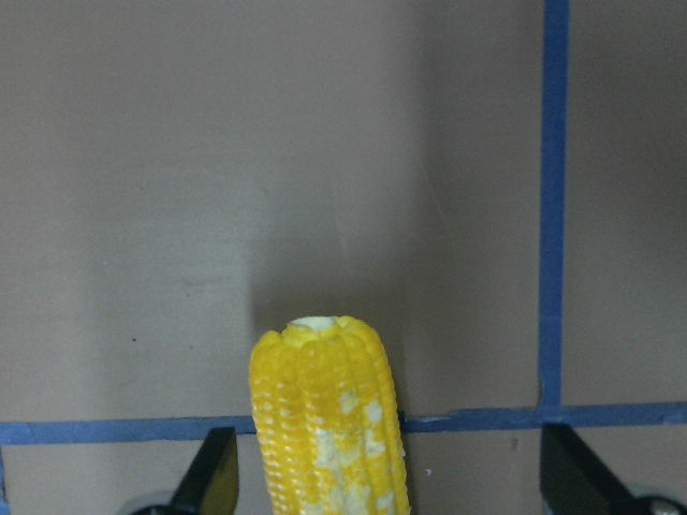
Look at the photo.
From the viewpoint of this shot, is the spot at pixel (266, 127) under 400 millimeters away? yes
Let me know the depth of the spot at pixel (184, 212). The depth is 18.4 centimeters.
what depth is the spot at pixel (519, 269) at 18.8 centimeters from the camera.
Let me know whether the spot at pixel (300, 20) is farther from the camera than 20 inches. no
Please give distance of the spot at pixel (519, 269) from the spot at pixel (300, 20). Around 12.1 centimeters, point to point.
